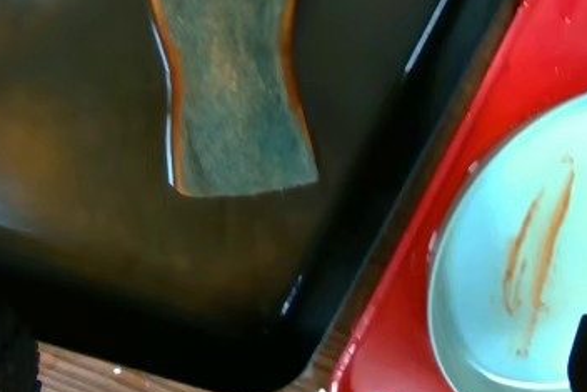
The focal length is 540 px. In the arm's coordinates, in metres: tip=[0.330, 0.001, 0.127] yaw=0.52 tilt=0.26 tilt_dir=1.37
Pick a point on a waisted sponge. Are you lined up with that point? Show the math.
Waisted sponge: pixel (227, 60)
Where the gripper would land: (250, 169)
Offset right in the image ≈ -0.007 m
Offset up in the image ≈ 0.040 m
Image right, in the arm's axes = (cos(yaw), sin(yaw)) = (cos(0.52), sin(0.52)) = (0.868, 0.497)
Image up, in the arm's axes = (-sin(yaw), cos(yaw)) = (-0.497, 0.868)
Move = offset right * image right + offset up * image up = -0.007 * (0.868, 0.497) + 0.040 * (-0.497, 0.868) = (-0.026, 0.031) m
Goal = tip + move = (0.330, 0.001) + (-0.026, 0.031) = (0.304, 0.032) m
Length of the move = sqrt((-0.026)^2 + 0.031^2) = 0.040 m
Lined up (within 0.02 m)? 0.040 >= 0.02, so no
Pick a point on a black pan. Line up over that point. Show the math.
Black pan: pixel (20, 206)
Where the gripper would land: (250, 169)
Offset right in the image ≈ -0.091 m
Offset up in the image ≈ -0.020 m
Image right, in the arm's axes = (cos(yaw), sin(yaw)) = (cos(0.52), sin(0.52)) = (0.868, 0.497)
Image up, in the arm's axes = (-sin(yaw), cos(yaw)) = (-0.497, 0.868)
Move = offset right * image right + offset up * image up = -0.091 * (0.868, 0.497) + (-0.020) * (-0.497, 0.868) = (-0.069, -0.063) m
Goal = tip + move = (0.330, 0.001) + (-0.069, -0.063) = (0.261, -0.062) m
Length of the move = sqrt((-0.069)^2 + (-0.063)^2) = 0.093 m
Lined up already (within 0.02 m)? 0.093 >= 0.02, so no
